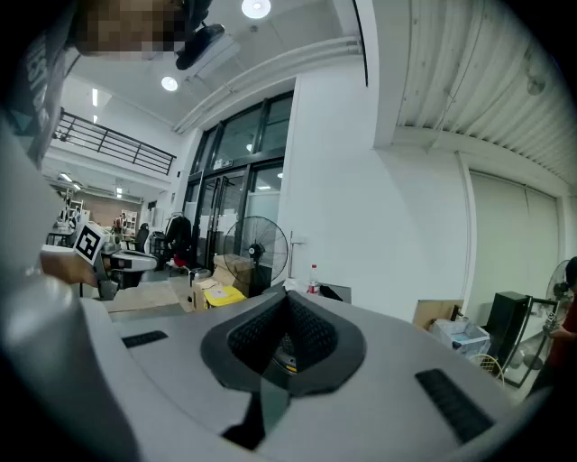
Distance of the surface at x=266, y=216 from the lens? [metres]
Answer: 2.19 m
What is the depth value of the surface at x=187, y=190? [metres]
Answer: 3.52 m
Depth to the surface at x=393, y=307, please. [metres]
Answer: 1.07 m
